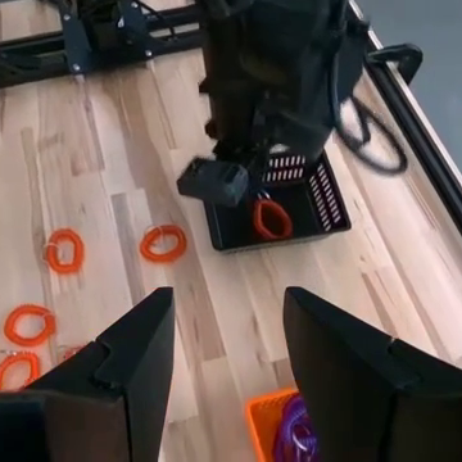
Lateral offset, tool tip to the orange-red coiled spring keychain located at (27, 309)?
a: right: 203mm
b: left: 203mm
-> b
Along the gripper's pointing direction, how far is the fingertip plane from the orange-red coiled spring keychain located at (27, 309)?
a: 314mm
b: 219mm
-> a
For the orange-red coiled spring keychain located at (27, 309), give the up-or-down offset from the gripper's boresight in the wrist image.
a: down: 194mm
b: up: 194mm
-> a
